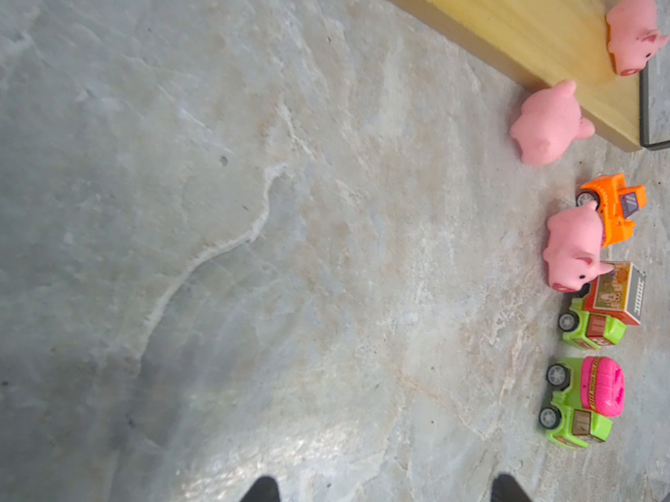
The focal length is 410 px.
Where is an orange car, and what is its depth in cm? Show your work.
Pixel: (619, 201)
Edge pixels: (599, 177), (632, 231)
Size in pixels = sqrt((632 - 599)^2 + (231 - 177)^2) = 63 px
True size ≈ 4.0 cm
Depth = focal length * true size / size in pixels = 410 * 4.0 / 63 = 26.0 cm
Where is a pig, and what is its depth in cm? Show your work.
Pixel: (635, 39)
Edge pixels: (620, 2), (647, 62)
Size in pixels = sqrt((647 - 620)^2 + (62 - 2)^2) = 66 px
True size ≈ 4.1 cm
Depth = focal length * true size / size in pixels = 410 * 4.1 / 66 = 25.5 cm
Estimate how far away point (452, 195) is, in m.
0.19
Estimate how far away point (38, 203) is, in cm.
9.8
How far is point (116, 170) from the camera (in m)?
0.11
